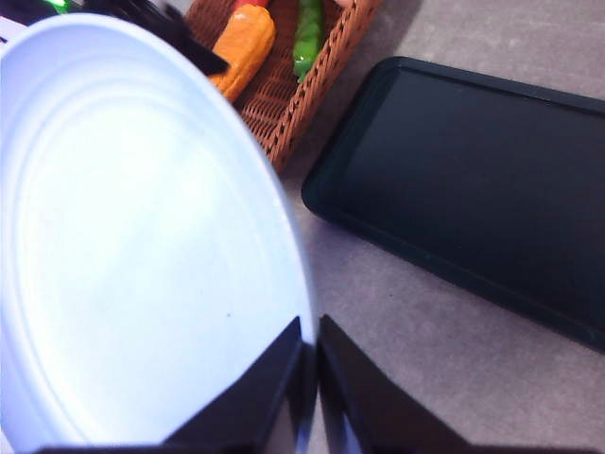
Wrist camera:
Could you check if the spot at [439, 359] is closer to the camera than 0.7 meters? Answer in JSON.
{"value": true}
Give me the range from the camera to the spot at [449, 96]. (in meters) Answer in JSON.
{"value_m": 0.36}
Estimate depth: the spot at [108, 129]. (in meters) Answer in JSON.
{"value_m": 0.16}
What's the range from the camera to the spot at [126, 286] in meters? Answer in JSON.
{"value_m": 0.17}
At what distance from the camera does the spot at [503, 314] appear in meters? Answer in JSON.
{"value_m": 0.29}
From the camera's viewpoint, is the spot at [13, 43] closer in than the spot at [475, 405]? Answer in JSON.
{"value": true}
